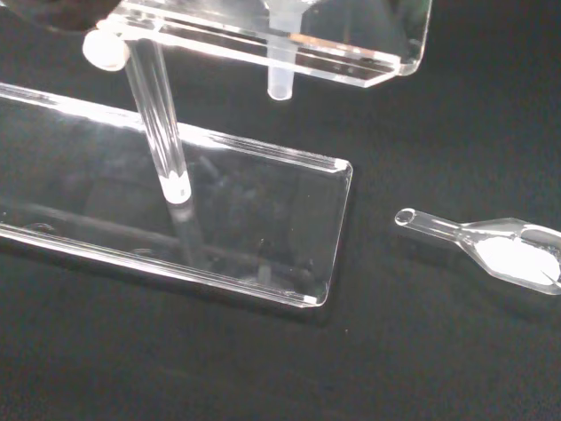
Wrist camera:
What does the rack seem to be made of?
Clear plastic

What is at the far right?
A see-through bulb with a narrow neck

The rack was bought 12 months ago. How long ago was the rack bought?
12 months ago

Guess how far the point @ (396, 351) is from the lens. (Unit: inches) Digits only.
11.5

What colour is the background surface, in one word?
Black

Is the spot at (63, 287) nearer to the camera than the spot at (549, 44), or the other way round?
spot at (63, 287)

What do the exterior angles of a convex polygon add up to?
Taking one at each vertex, they add up to 360 degrees.

